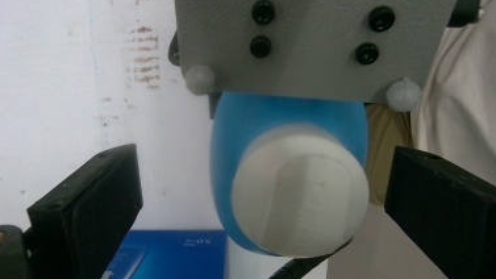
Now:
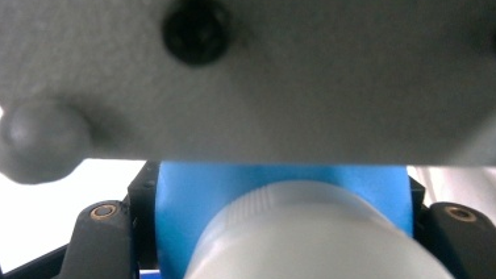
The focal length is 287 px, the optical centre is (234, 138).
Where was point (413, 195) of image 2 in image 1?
on the gripper
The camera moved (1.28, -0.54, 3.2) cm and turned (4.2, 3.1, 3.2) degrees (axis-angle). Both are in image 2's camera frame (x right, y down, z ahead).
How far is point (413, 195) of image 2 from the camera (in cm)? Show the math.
Match in image 1: it moves with the camera, so can't triangulate
Depth: about 8.4 cm
